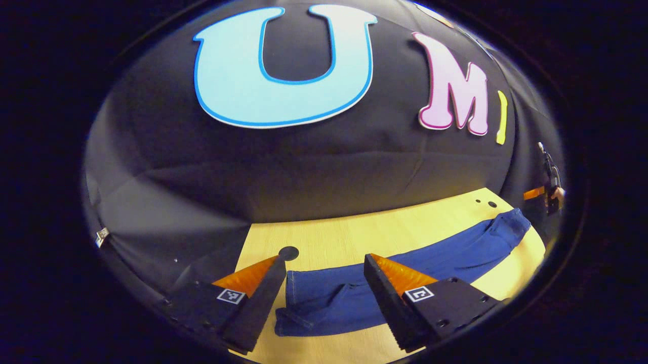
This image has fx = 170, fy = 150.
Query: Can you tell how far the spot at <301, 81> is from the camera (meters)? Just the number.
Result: 0.191
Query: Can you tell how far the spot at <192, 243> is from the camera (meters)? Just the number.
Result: 0.329
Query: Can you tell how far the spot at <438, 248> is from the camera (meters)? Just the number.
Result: 0.317
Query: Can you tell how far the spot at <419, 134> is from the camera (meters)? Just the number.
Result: 0.275
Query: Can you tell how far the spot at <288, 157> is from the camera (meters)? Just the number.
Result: 0.286
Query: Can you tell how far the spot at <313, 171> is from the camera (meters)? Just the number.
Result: 0.317
